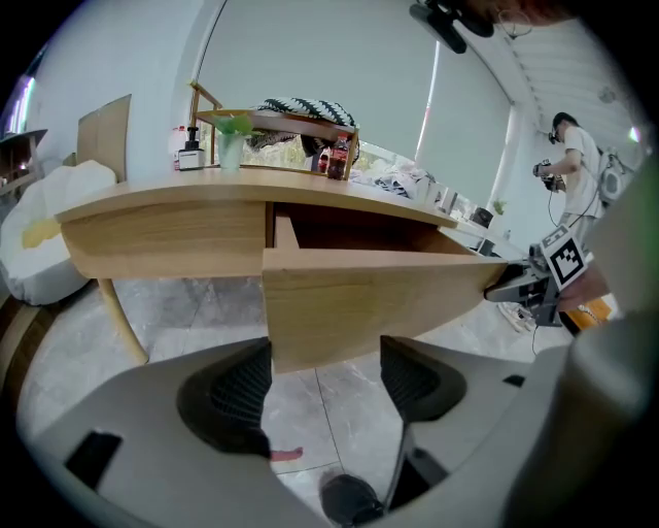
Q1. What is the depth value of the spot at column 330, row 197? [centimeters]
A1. 16.2 centimeters

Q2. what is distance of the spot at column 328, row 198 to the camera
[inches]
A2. 6.4 inches

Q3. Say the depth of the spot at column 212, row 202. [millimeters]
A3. 132 millimeters

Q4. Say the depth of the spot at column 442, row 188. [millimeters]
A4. 1426 millimeters

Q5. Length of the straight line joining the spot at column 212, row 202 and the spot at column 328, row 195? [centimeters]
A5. 12.3 centimeters

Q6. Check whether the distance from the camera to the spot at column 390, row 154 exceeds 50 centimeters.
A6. yes

